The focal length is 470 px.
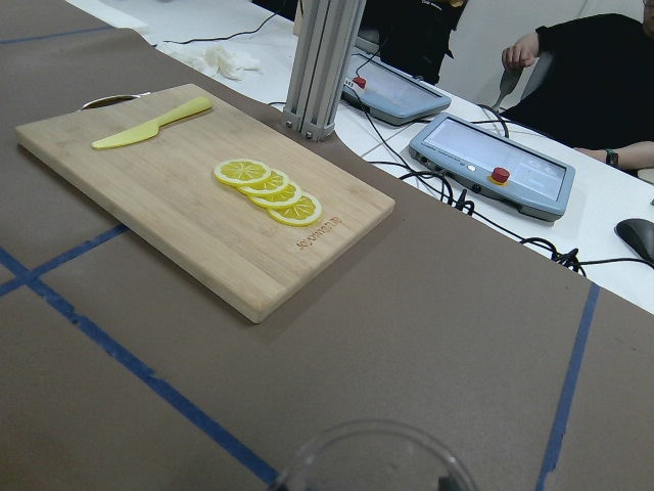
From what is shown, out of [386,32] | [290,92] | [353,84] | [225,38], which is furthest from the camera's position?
[386,32]

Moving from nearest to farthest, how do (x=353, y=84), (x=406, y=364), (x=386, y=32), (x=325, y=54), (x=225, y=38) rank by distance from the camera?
(x=406, y=364) → (x=325, y=54) → (x=353, y=84) → (x=225, y=38) → (x=386, y=32)

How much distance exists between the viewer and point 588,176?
3.329ft

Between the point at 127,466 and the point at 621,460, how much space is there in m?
0.36

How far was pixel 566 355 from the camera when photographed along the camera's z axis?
0.44 metres

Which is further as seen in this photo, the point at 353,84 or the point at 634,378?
the point at 353,84

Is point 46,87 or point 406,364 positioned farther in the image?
point 46,87

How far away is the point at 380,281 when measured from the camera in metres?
0.46

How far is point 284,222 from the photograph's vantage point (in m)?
0.46

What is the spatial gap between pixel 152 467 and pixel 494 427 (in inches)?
9.64

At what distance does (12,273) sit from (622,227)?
36.04 inches

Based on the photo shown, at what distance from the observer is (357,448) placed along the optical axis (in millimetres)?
321

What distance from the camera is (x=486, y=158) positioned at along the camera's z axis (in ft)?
2.94

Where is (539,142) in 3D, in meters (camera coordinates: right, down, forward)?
(0.483, -0.232, 1.083)

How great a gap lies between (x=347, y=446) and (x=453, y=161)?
2.113 feet

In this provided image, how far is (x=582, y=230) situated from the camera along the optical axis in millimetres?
834

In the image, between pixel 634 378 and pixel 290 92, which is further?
pixel 290 92

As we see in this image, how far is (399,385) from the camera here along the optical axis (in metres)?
0.37

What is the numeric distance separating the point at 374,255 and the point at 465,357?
135 millimetres

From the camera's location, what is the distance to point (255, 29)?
1.23m

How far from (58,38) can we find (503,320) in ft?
2.35

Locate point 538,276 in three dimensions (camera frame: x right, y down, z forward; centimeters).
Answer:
(23.2, 3.6, 52.2)

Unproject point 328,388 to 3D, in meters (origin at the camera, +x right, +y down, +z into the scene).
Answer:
(0.000, 0.108, 0.353)
